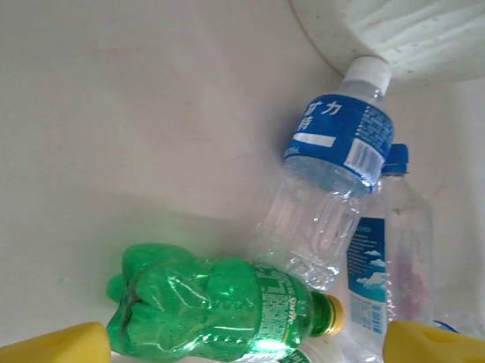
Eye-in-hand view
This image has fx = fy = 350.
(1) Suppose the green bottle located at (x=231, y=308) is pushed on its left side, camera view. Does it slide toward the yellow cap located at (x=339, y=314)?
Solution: Yes
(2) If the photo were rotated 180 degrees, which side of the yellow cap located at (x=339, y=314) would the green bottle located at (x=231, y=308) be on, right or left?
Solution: Right
